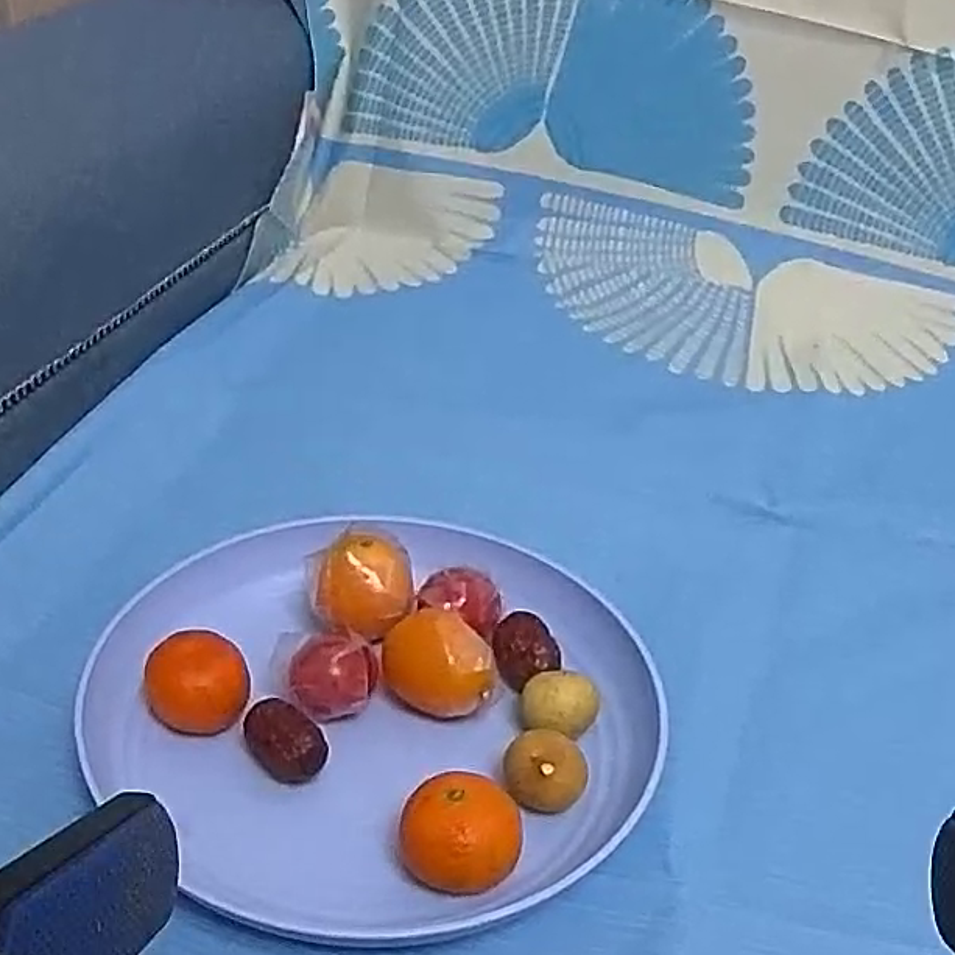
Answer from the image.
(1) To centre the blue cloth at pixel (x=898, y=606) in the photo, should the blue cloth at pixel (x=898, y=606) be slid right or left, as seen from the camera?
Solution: left
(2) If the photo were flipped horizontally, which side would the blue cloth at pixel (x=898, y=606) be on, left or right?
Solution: left
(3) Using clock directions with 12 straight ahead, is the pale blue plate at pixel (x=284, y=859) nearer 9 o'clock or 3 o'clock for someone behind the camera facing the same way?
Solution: 9 o'clock
